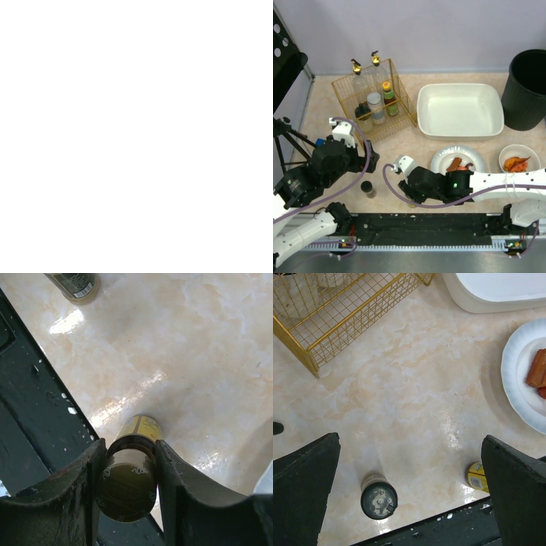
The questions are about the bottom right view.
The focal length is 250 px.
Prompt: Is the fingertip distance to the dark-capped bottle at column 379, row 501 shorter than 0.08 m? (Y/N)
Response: N

